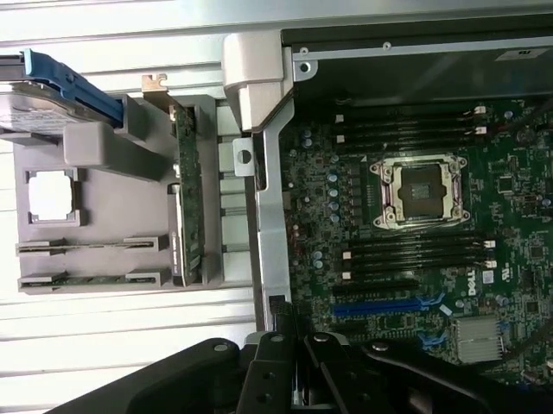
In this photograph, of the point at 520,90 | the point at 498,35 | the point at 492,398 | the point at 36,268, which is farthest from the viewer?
the point at 36,268

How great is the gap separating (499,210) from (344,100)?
8.06 inches

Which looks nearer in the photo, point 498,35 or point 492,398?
point 492,398

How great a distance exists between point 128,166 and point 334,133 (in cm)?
19.6

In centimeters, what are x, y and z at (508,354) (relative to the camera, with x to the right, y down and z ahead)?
(24.6, 15.2, 35.6)

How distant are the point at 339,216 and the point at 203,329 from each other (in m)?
0.19

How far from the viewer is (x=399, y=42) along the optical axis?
203mm

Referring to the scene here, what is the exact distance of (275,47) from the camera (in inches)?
7.90

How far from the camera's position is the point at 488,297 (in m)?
0.36

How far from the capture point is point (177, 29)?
1.205 feet

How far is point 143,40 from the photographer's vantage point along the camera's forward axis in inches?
14.45

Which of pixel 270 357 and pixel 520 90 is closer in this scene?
pixel 270 357

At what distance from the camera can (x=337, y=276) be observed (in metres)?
0.35

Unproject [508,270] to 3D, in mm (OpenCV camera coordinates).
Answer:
(248, 63, 358)

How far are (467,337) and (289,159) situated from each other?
26.4cm

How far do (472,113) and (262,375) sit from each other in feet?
1.17

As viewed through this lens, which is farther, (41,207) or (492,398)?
(41,207)

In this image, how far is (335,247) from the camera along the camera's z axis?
354mm

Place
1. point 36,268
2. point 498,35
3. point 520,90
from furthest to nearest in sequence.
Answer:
point 36,268 → point 520,90 → point 498,35

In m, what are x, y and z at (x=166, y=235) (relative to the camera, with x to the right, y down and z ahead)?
(-0.115, 0.026, 0.359)

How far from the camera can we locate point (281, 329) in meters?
0.12

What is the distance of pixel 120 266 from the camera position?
0.36 meters

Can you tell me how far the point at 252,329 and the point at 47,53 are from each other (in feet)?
1.23
